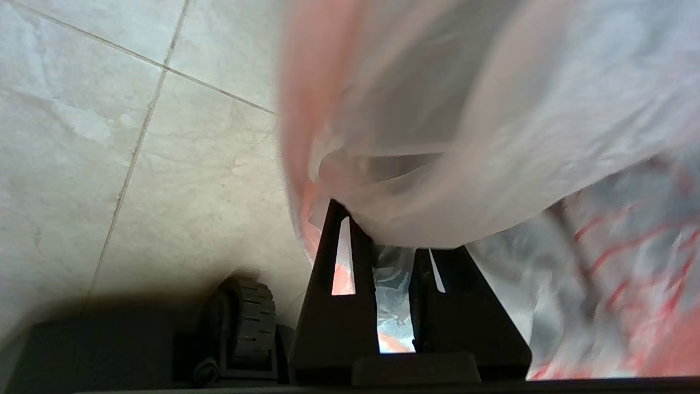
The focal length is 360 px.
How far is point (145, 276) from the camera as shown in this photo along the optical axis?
20.08 inches

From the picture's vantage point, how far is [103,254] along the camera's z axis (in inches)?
18.20

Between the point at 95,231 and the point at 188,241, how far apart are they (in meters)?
0.105

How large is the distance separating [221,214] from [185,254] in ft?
0.311

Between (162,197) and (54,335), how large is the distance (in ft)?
0.761

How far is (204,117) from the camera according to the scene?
1.176 feet

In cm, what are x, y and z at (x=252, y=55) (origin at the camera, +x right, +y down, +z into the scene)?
(-8.9, -13.5, 32.7)

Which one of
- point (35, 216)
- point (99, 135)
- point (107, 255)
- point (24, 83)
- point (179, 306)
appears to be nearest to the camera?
point (24, 83)

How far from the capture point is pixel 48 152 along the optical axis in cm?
34.8

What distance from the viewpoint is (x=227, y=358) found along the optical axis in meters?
0.448

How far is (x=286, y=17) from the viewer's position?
0.309 m

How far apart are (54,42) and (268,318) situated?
383 millimetres

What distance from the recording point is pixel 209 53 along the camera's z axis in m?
0.317

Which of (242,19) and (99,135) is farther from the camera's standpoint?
(99,135)

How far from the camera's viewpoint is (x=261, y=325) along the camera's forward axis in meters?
0.489

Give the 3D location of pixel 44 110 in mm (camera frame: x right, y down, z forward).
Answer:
(-276, -83, 320)

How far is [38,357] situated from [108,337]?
2.78 inches

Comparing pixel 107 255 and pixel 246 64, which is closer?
pixel 246 64

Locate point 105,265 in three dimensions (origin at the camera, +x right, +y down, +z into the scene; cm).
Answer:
(-32.9, 8.5, 47.7)

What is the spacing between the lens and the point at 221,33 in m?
0.307

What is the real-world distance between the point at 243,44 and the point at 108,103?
0.454 feet

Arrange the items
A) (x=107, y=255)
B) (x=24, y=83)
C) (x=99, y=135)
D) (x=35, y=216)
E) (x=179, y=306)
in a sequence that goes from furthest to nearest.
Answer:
(x=179, y=306) > (x=107, y=255) > (x=35, y=216) > (x=99, y=135) > (x=24, y=83)

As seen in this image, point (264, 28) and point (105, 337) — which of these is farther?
point (105, 337)
